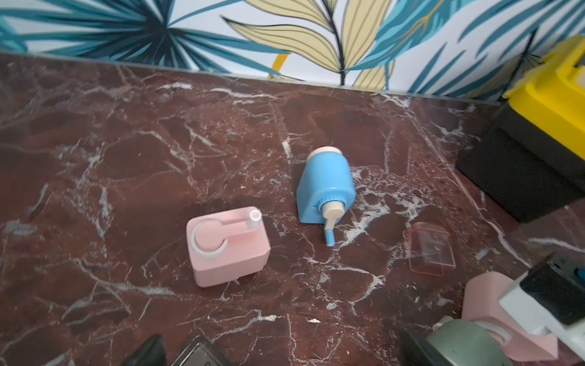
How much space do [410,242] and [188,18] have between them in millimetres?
493

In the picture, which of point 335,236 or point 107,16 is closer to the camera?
point 335,236

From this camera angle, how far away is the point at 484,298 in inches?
12.39

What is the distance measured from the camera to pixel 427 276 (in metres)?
0.36

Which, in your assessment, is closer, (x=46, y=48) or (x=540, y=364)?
(x=540, y=364)

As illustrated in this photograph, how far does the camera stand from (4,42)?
43.2cm

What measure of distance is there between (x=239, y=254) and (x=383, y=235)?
0.737 feet

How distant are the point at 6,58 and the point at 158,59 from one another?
220 millimetres

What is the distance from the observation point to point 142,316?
0.856ft

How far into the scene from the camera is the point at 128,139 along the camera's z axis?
14.70 inches

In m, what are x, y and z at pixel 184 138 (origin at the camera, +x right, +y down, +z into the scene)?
(-0.165, -0.063, 0.396)

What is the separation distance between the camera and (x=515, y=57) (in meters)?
0.61

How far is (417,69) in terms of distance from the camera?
1.955ft

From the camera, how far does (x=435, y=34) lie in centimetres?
54.2

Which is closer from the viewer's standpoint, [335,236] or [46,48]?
[335,236]

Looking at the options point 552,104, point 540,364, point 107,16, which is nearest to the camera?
point 540,364

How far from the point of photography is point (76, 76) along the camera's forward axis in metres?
0.42

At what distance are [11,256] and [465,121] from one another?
2.531 ft

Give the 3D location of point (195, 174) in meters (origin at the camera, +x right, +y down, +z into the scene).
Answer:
(-0.138, -0.010, 0.367)

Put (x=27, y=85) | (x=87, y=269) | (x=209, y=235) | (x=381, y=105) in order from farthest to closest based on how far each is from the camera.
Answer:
(x=381, y=105) → (x=27, y=85) → (x=87, y=269) → (x=209, y=235)

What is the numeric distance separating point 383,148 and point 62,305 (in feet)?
1.61

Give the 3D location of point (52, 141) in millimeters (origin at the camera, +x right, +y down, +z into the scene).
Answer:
(-327, -52, 345)

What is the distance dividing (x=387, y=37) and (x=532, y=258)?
0.44 metres
